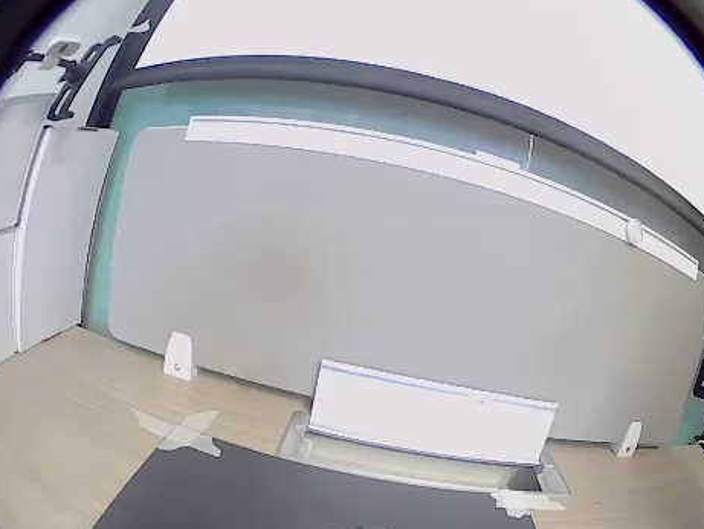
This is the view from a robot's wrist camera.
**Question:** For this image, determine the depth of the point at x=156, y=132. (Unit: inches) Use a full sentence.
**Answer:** In camera coordinates, the point at x=156, y=132 has a depth of 19 in.

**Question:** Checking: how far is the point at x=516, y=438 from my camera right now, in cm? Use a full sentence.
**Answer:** The camera sees the point at x=516, y=438 at a depth of 48 cm.

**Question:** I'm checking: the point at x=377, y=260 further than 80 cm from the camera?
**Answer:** No.

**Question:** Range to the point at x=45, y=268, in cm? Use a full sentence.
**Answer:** The range from the camera to the point at x=45, y=268 is 46 cm.

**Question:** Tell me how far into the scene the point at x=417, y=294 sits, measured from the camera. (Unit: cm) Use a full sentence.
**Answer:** The camera is separated from the point at x=417, y=294 by 49 cm.

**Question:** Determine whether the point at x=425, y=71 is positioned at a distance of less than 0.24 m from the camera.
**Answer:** No.

